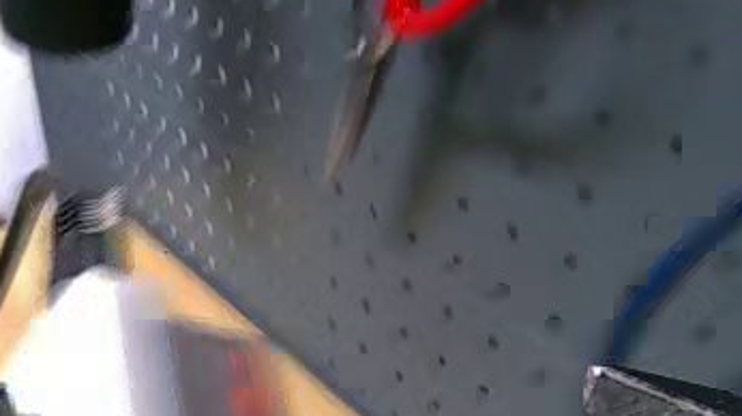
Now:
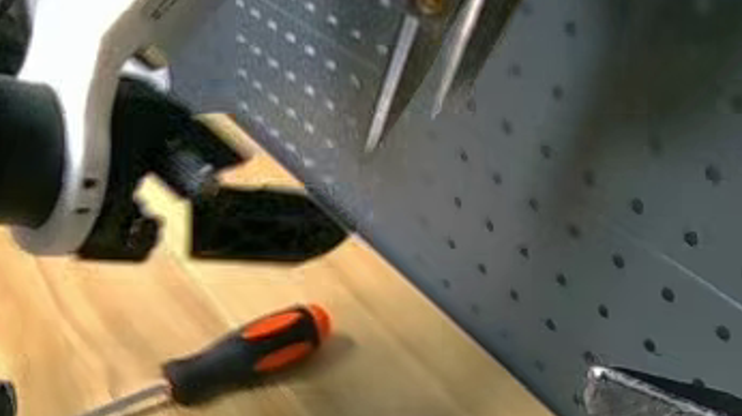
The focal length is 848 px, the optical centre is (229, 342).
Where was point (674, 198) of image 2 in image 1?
[535, 279]
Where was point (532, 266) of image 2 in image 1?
[412, 345]
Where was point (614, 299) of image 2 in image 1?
[491, 376]
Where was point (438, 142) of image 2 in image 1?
[311, 225]
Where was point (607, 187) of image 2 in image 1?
[473, 268]
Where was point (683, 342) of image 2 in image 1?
out of view
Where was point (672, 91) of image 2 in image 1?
[521, 177]
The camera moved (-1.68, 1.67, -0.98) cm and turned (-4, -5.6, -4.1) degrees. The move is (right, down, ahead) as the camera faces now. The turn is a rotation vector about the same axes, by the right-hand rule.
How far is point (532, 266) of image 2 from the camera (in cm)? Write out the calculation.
Same point in image 1: (412, 345)
Lens distortion: small
With the camera's turn undone = (412, 345) rotated by (4, 5.6, 4.1) degrees = (503, 302)
Disparity in y = 302 - 266 = 36 px
Pixels from centre = 302 - 342 = -40 px
Depth = (focal length · move down - pixels from centre · move ahead) / disparity = (848 · 1.67 - (-40) · (-0.98)) / 36 = (1416.16 - 39.2) / 36 = 1376.96 / 36 = 38.2 cm
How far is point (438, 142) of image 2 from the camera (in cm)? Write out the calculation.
Same point in image 1: (311, 225)
Lens distortion: small
With the camera's turn undone = (311, 225) rotated by (4, 5.6, 4.1) degrees = (408, 171)
Disparity in x = 408 - 438 = -30 px
Pixels from centre = 408 - 229 = 179 px
Depth = (focal length · move right - pixels from centre · move ahead) / disparity = (848 · (-1.68) - 179 · (-0.98)) / (-30) = (-1424.64 - (-175.42)) / (-30) = -1249.22 / (-30) = 41.6 cm
